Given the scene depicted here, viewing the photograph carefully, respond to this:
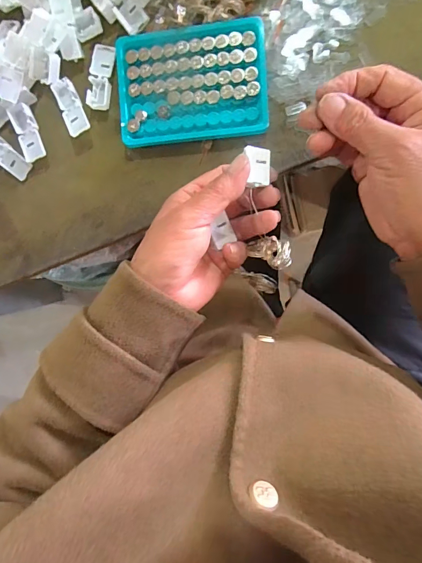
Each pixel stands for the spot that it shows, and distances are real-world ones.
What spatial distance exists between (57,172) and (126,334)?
19.3 centimetres

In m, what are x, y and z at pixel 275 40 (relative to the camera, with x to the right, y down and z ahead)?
(0.055, -0.207, 0.312)

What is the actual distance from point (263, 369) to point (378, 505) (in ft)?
0.295

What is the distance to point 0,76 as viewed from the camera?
315 mm

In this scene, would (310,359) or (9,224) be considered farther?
(9,224)

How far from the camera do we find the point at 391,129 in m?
0.219

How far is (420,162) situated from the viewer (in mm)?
214

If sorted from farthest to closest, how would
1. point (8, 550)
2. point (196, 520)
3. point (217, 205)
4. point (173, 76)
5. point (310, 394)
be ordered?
1. point (173, 76)
2. point (217, 205)
3. point (310, 394)
4. point (196, 520)
5. point (8, 550)

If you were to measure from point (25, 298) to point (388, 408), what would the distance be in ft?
2.910

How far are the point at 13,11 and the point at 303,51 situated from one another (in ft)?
0.868

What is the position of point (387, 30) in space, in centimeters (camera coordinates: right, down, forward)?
(14.8, -20.9, 30.3)

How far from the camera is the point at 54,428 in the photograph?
0.822ft

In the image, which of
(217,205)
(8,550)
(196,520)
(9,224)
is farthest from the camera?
(9,224)

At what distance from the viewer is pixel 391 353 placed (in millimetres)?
400

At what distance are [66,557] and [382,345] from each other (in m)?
0.361

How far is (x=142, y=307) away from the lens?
24.7cm

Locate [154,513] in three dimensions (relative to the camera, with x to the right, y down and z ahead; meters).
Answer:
(-0.028, 0.114, 0.179)

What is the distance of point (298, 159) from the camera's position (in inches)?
12.58

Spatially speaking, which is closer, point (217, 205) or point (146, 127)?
point (217, 205)

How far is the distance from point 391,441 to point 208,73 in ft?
0.994

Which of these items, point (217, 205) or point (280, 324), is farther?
point (280, 324)

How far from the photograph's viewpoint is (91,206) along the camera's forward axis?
0.346 m

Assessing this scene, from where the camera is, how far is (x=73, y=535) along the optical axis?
0.159 m
